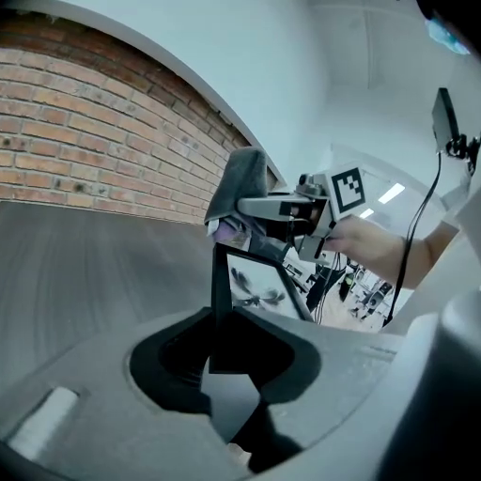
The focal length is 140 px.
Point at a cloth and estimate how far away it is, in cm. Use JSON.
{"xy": [244, 174], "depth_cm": 19.4}
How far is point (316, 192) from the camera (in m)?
0.174
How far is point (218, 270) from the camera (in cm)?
13.9
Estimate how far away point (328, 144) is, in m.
1.193
